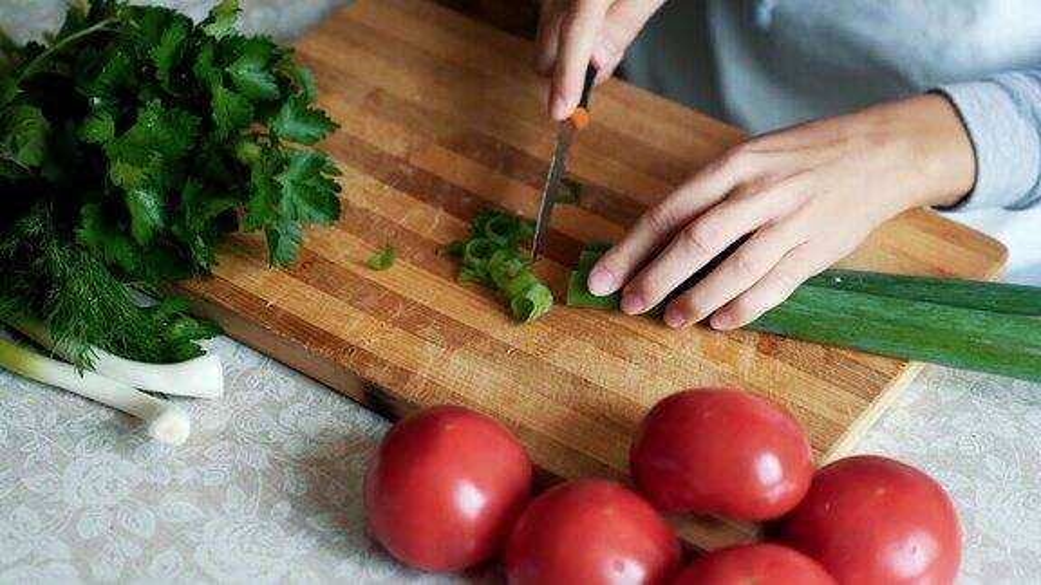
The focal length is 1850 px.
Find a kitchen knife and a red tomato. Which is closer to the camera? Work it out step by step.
Kitchen knife: at (561, 163), depth ≈ 98.7 cm
Red tomato: at (722, 455), depth ≈ 82.2 cm
Depths: 82.2 < 98.7
Closer to the camera: red tomato
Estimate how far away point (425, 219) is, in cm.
101.3
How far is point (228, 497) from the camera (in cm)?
88.1
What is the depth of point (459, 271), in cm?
97.7
